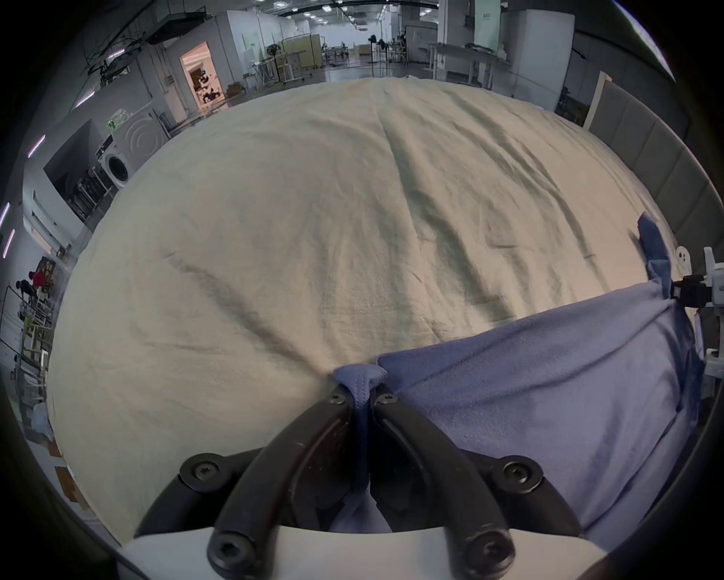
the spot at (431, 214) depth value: 15.9 centimeters.
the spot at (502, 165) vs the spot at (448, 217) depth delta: 3.4 centimeters.
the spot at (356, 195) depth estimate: 16.8 centimeters.
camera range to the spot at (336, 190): 17.2 centimeters.
